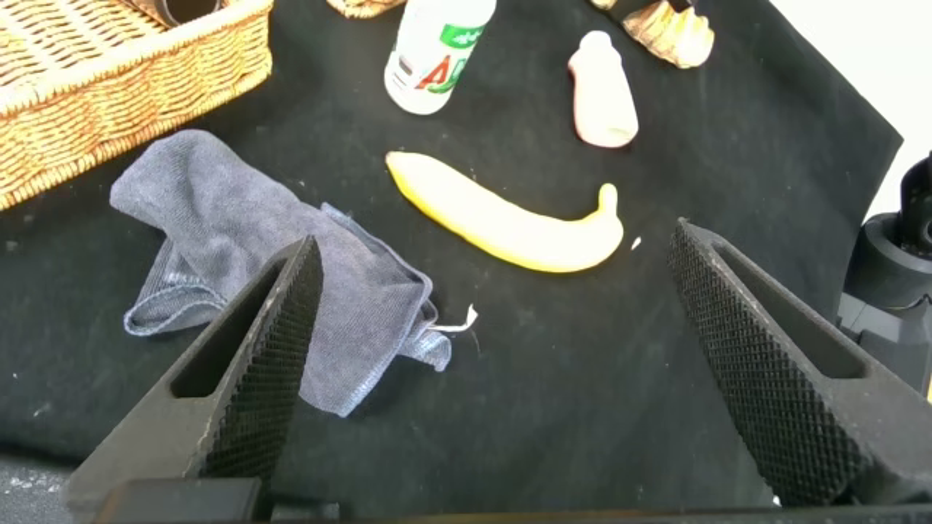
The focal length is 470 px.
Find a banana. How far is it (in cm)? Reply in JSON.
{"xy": [548, 245], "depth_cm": 31.6}
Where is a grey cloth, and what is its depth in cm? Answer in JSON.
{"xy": [227, 213], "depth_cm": 24.2}
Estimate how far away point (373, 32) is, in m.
0.38
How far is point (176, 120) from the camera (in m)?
0.28
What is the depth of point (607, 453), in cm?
30.3
